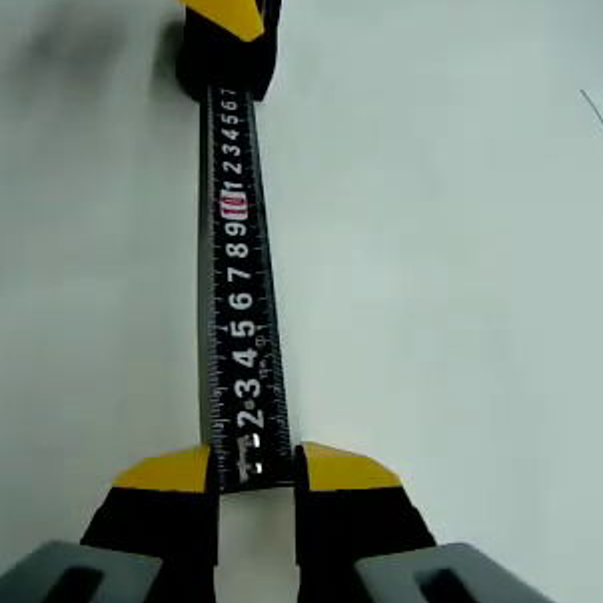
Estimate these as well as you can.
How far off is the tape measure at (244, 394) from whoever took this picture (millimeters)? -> The tape measure at (244, 394) lies at roughly 119 mm from the camera.
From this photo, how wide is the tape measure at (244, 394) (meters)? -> A gripper closing on the tape measure at (244, 394) needs an opening of about 0.024 m.
